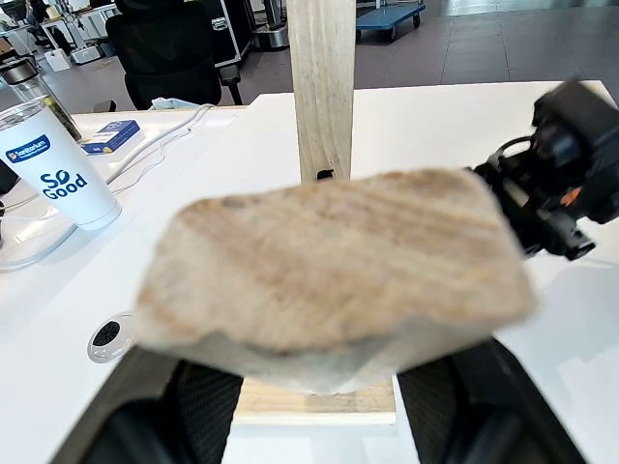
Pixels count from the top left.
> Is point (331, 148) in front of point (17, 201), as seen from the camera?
Yep
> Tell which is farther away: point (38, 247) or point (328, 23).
Of point (38, 247) and point (328, 23), the one sitting further away is point (38, 247).
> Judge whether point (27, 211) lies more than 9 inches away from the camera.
Yep
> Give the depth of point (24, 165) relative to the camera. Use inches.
Along the camera's viewing axis, point (24, 165) is 14.0 inches out.
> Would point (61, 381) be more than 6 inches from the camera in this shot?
Yep
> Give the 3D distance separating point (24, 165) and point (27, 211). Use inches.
The distance separating point (24, 165) and point (27, 211) is roughly 3.9 inches.
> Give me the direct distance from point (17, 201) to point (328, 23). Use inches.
The distance of point (17, 201) from point (328, 23) is about 22.5 inches.
